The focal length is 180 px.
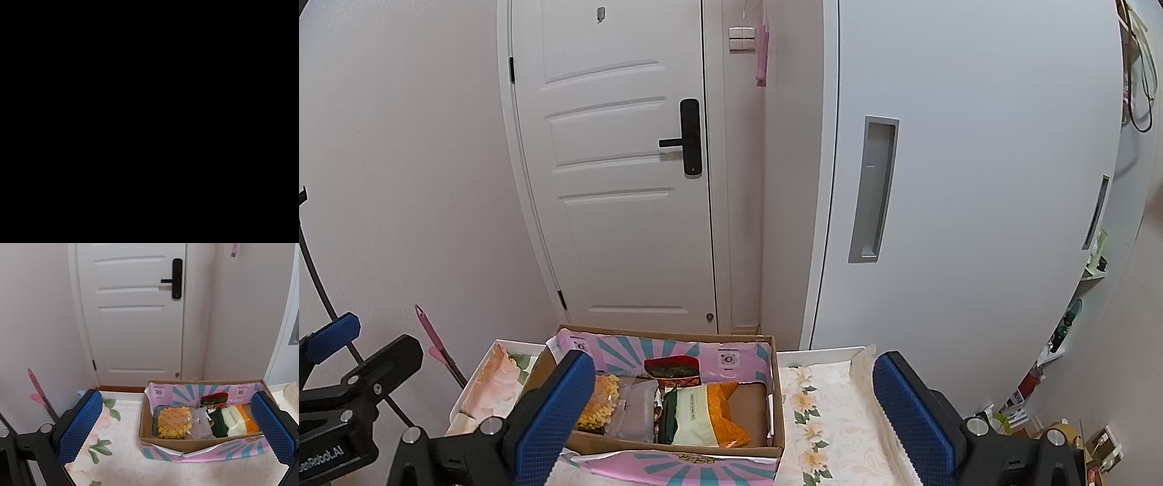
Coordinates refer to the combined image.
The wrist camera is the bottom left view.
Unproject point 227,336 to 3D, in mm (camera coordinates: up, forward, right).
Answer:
(141, 836, 399)

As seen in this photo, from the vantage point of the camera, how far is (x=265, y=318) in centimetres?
45.1

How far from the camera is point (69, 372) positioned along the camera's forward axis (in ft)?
3.936

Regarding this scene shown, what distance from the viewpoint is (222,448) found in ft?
1.030

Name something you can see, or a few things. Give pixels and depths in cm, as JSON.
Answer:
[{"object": "round yellow waffle snack", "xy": [175, 421], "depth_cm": 39.8}]

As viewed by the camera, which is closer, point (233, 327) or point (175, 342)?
point (233, 327)

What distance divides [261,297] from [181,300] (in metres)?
0.713

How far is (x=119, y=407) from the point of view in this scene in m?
0.513

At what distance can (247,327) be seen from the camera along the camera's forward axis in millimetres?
600

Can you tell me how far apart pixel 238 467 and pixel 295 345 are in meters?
0.399

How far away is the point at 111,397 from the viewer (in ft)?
1.709

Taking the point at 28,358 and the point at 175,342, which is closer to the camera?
the point at 28,358

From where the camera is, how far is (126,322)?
125.5 centimetres

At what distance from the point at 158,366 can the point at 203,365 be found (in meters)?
0.385

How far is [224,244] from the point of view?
71.1 cm

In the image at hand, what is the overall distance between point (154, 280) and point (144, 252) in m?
0.203

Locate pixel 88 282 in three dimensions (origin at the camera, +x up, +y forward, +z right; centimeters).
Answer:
(55.1, 109.3, -45.2)

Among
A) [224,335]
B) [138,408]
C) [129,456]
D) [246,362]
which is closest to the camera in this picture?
[129,456]
